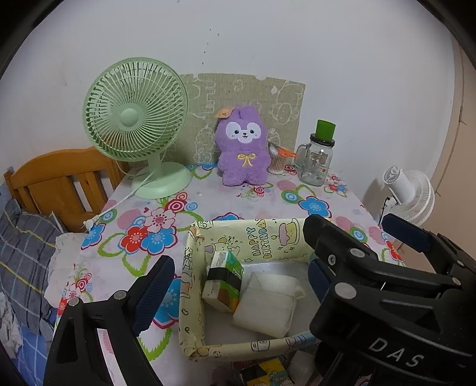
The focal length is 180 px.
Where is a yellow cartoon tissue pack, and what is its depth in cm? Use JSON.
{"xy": [220, 292], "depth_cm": 19.0}
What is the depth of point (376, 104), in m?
0.462
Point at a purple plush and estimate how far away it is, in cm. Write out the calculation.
Position in the image: (240, 136)
Endpoints: (220, 149), (266, 144)
Span in the image = √((266 - 220)² + (149 - 144)²) = 46 px
Actual span ≈ 12.0 cm
Distance from the camera = focal length × actual span / span in the image = 180 × 12.0 / 46 = 47.0 cm
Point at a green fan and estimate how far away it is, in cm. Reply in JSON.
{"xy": [136, 105], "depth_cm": 24.1}
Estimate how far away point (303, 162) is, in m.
0.485
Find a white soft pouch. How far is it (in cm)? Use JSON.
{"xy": [267, 304], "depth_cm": 20.1}
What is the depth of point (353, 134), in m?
0.543
